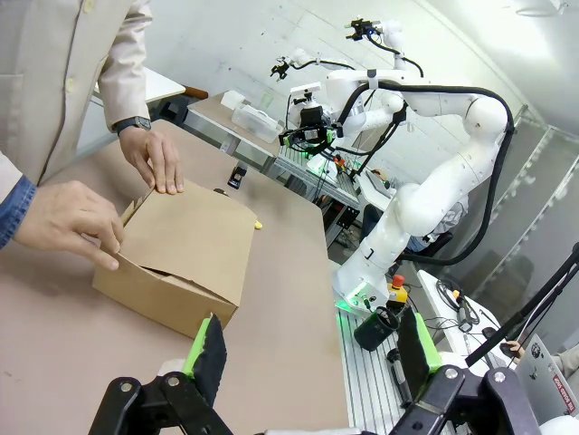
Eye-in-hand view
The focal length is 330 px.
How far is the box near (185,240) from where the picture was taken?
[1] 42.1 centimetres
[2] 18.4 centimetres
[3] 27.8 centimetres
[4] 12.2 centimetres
[1]
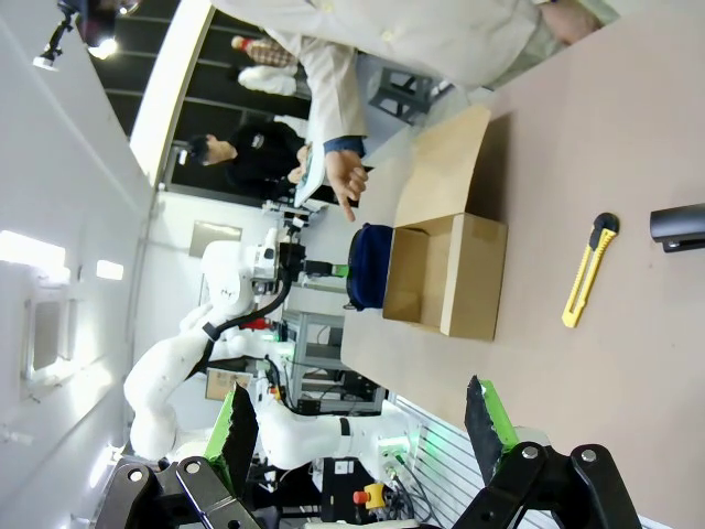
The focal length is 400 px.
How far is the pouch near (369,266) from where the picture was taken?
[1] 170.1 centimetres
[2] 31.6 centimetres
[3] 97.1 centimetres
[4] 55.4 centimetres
[3]
